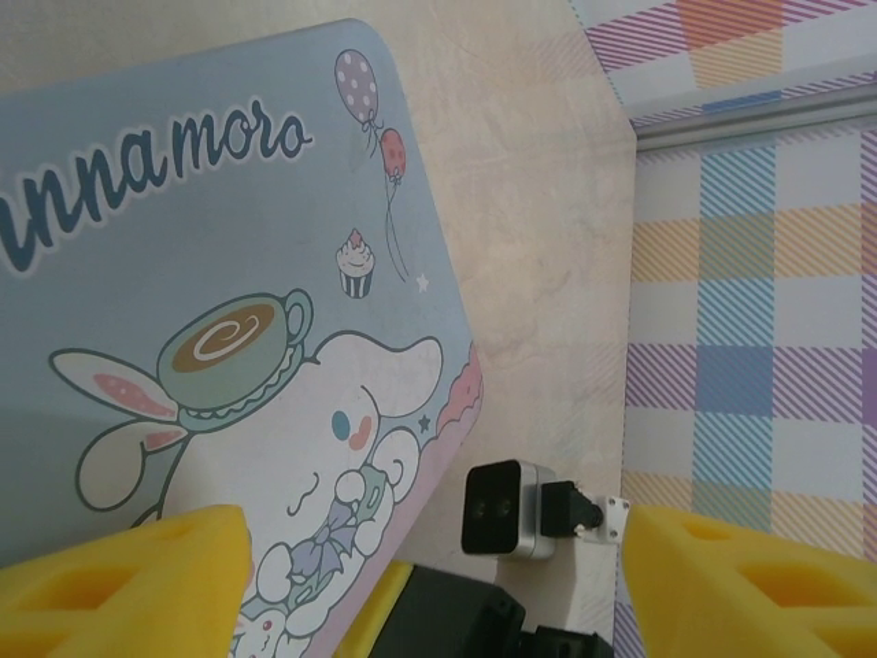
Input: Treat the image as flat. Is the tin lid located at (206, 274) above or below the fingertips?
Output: In the image, the tin lid located at (206, 274) is above the fingertips.
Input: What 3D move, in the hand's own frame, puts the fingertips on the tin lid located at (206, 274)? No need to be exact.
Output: It's 0.04 m left, 0.04 m up and 0.02 m forward.
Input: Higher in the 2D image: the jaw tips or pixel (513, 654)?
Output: In the 2D image, the jaw tips appear higher than pixel (513, 654).
